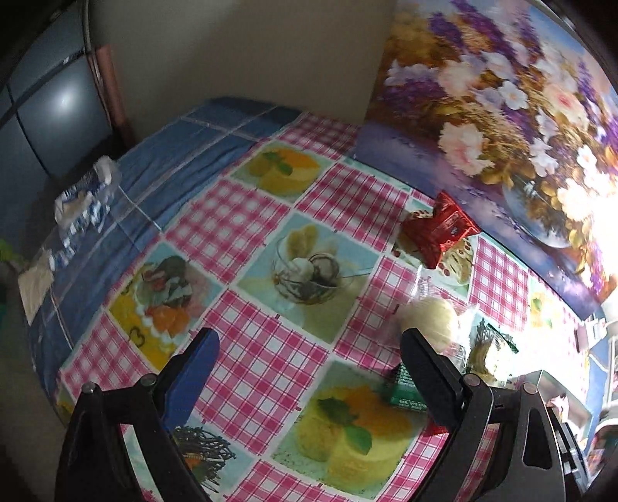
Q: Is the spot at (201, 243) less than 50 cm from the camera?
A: yes
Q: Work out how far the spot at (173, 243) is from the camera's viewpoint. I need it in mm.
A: It's 263 mm away.
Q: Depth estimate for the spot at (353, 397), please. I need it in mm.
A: Approximately 191 mm.
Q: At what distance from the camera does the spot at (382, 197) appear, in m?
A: Estimated at 0.311 m.
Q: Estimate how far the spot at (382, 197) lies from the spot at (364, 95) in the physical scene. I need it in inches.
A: About 9.1 in.
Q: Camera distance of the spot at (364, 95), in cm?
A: Approximately 35.4 cm.
